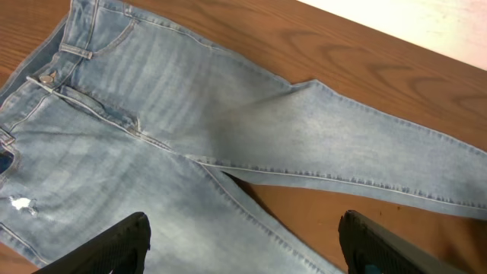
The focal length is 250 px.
Looking down the gripper's axis, the fingertips are behind the jeans at [152, 90] by 34.5cm.
With respect to the gripper tips, the lateral displacement of the jeans at [152, 90] is 16.1cm left.
